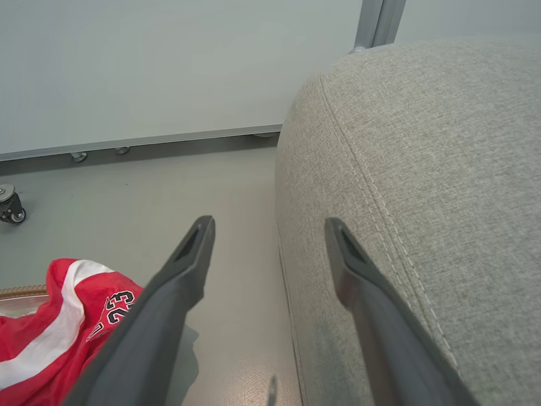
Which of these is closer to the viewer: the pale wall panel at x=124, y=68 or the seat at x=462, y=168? the seat
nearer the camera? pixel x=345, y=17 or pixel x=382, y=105 pixel x=382, y=105
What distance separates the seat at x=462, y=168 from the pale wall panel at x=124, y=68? about 22.2 inches
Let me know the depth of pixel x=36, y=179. about 25.6 inches
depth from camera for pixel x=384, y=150 about 7.5 inches
